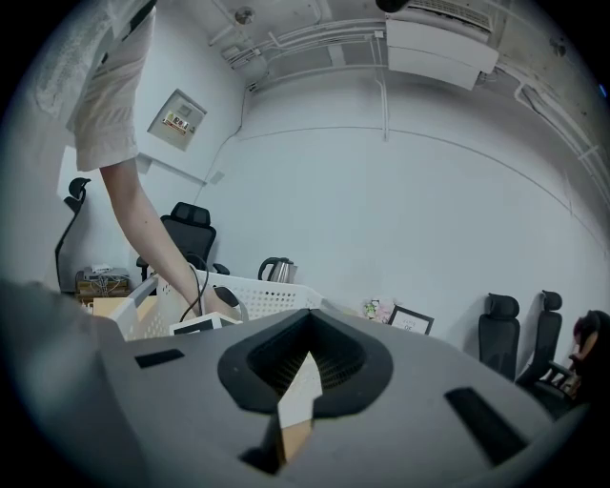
Say the depth of the surface at (396, 146). Answer in a sentence.
=> I'd estimate 83.0 cm.
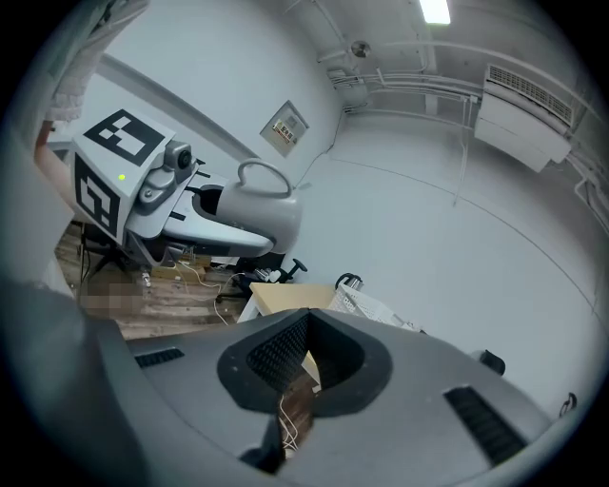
Say the depth of the surface at (348, 185). Answer in a sentence.
=> I'd estimate 157.5 cm.
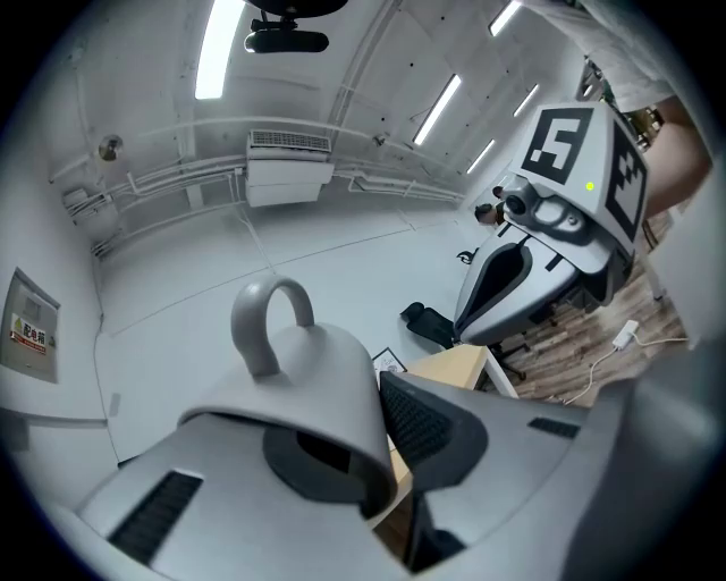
Say the depth of the surface at (399, 213). Answer in a sentence.
=> I'd estimate 303.2 cm.
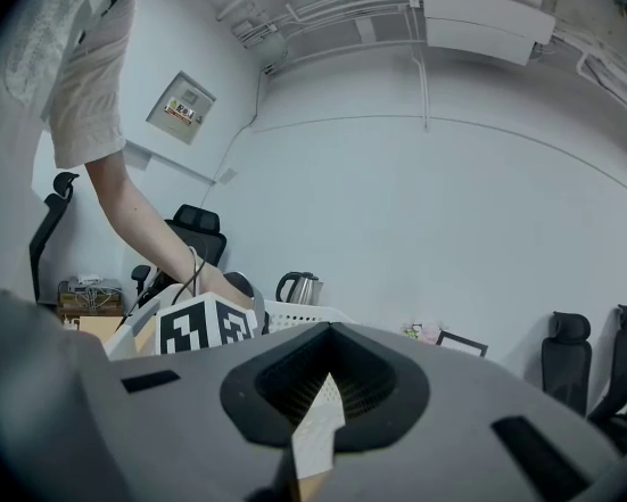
Say the depth of the surface at (204, 103). Answer in a sentence.
=> I'd estimate 111.4 cm.
